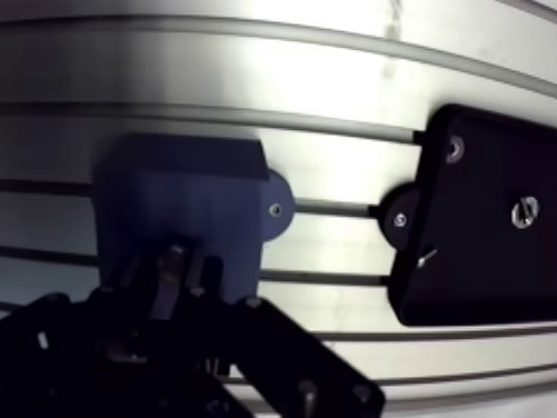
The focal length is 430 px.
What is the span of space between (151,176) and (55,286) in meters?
0.16

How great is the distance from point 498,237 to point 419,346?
4.14 inches

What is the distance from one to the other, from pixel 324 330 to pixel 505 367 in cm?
19.5

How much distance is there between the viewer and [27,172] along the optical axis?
0.23 meters

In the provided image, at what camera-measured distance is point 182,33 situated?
0.689ft

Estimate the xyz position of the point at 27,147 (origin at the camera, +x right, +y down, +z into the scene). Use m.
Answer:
(-0.151, -0.039, 0.224)

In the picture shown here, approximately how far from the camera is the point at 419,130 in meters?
0.24

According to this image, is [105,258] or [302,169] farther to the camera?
[302,169]

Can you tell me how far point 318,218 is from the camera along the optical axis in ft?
0.85

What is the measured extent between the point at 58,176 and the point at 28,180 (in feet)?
0.09

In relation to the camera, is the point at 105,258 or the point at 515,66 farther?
the point at 515,66

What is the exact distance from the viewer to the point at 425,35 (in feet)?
0.72

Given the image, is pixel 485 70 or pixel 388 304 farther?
pixel 388 304

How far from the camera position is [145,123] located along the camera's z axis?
0.23 m

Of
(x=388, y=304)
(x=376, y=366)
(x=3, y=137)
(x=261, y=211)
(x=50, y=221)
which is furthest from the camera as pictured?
(x=376, y=366)

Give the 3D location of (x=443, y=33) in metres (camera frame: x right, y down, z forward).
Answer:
(0.097, -0.102, 0.220)

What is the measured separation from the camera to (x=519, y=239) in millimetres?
279

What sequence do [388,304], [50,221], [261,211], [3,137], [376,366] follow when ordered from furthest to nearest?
[376,366] > [388,304] > [50,221] > [3,137] > [261,211]

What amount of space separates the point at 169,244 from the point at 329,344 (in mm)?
169

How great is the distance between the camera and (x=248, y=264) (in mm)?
189

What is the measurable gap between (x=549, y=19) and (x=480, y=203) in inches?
5.38

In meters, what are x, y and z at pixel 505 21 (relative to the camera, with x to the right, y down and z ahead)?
(0.142, -0.116, 0.218)

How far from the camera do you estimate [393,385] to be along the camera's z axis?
0.33 meters
